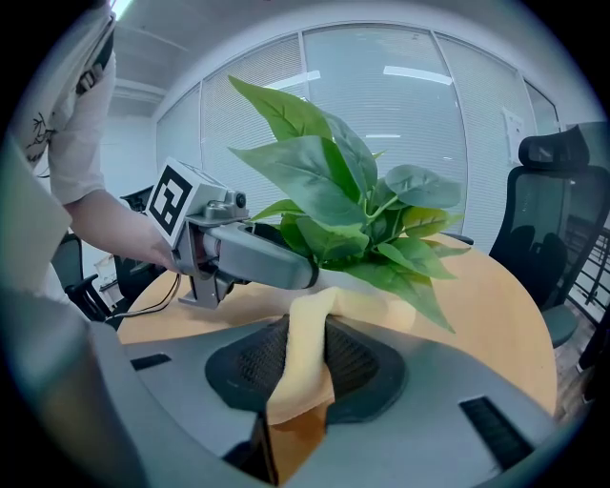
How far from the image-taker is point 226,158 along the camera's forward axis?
1076mm

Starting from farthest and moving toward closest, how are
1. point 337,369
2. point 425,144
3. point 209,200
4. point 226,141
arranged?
point 226,141
point 425,144
point 209,200
point 337,369

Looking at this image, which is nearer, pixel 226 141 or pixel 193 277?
pixel 193 277

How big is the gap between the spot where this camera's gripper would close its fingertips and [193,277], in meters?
0.128

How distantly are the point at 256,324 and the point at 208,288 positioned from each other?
0.094m

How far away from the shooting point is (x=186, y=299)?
146 millimetres

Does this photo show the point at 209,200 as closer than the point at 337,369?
No

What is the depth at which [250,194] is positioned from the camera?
112.6 centimetres

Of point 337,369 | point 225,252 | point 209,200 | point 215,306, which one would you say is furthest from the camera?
point 215,306

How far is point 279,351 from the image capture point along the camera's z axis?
8.8cm

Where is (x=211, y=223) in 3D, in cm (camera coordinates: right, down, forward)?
(-8.1, -1.7, 10.8)

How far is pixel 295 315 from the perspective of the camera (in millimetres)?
102

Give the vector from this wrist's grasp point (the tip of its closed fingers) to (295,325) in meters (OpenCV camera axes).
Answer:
(-0.001, 0.008, -0.008)

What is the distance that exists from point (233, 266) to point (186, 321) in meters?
0.218

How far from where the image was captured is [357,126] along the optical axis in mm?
769

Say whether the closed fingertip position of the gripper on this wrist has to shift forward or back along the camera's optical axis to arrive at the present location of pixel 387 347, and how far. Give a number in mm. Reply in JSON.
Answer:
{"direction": "back", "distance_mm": 50}

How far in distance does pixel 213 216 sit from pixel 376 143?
105.3 cm

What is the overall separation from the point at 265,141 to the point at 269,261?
1203 mm

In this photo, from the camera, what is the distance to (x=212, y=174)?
1165mm

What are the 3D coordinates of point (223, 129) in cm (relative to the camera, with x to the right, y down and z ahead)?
(-75.4, -102.9, 99.1)

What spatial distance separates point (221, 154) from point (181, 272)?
4.691 ft

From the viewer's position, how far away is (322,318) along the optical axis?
99 millimetres

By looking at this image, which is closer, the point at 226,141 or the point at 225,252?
the point at 225,252

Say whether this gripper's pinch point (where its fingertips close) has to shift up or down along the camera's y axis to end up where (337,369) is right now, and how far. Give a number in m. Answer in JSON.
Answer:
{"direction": "down", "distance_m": 0.033}

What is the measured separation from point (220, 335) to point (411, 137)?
1217mm

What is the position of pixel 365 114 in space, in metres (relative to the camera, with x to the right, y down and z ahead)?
(0.384, -0.849, 0.728)

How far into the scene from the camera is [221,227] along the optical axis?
4.45 inches
